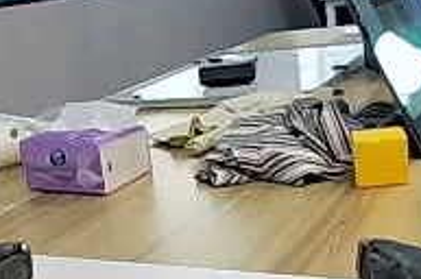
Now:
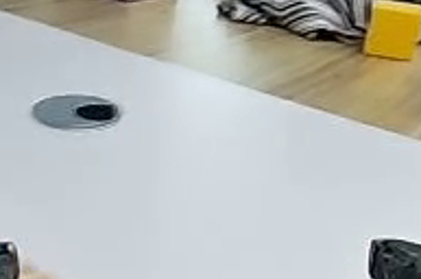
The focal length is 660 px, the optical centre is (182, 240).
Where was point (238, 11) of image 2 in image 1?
[219, 177]
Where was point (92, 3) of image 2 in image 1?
[71, 206]
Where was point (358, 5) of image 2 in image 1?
[334, 139]
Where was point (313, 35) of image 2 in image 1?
[300, 182]
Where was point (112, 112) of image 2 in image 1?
out of view
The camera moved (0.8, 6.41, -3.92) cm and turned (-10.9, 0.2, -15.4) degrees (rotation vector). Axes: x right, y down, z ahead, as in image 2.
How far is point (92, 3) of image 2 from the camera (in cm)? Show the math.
Same point in image 1: (71, 206)
Lens distortion: small
With the camera's turn undone = (71, 206) rotated by (10.9, -0.2, 15.4) degrees = (96, 49)
Parallax in y = 49 - 3 = 46 px
Pixels from centre = 49 - 240 = -191 px
Depth = (focal length × move down - pixels from centre × move ahead) / parallax = (660 × 6.41 - (-191) × (-3.92)) / 46 = (4230.6 - 748.72) / 46 = 3481.88 / 46 = 75.7 cm
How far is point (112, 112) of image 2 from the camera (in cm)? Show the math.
Same point in image 1: out of view, so can't triangulate
Depth ≈ 44.7 cm
